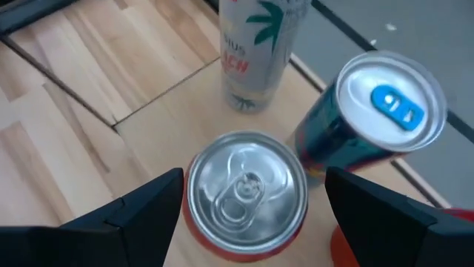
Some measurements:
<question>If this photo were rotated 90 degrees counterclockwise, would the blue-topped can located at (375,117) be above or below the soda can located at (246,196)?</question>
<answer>above</answer>
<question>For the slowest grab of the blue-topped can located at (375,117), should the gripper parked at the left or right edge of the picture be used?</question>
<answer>left</answer>
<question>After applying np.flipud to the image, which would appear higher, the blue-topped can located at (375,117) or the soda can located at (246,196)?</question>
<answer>the soda can</answer>
